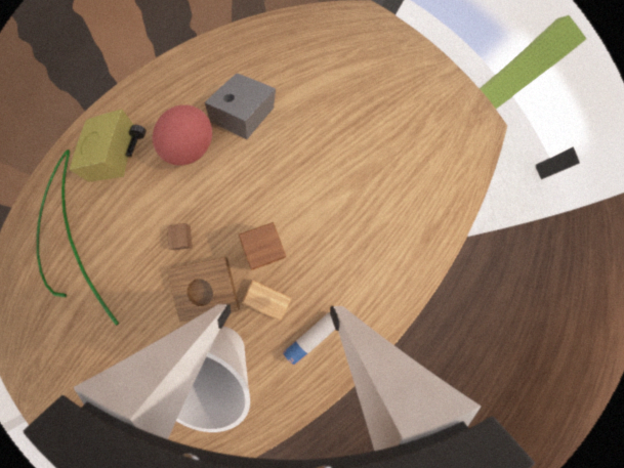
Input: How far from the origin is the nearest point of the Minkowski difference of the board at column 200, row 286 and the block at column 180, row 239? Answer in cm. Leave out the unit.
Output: 1.8
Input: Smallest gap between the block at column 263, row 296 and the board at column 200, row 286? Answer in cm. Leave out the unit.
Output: 0.5
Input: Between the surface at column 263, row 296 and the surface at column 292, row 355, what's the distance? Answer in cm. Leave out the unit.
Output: 6.7
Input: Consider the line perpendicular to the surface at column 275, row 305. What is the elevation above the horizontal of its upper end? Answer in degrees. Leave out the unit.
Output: 90
